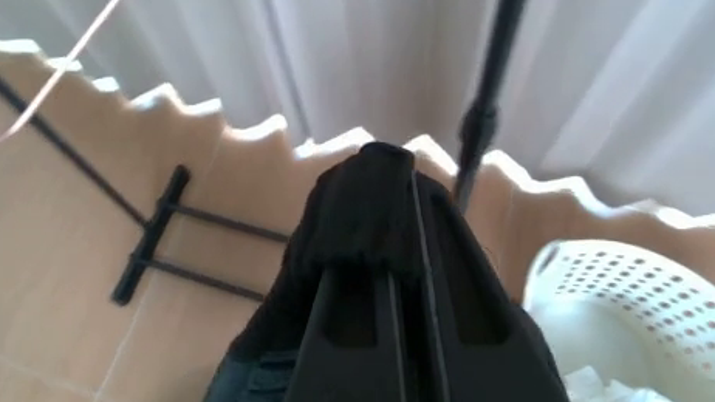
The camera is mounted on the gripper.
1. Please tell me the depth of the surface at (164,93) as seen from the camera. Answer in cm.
154.3 cm
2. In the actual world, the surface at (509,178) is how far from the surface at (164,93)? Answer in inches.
41.4 in
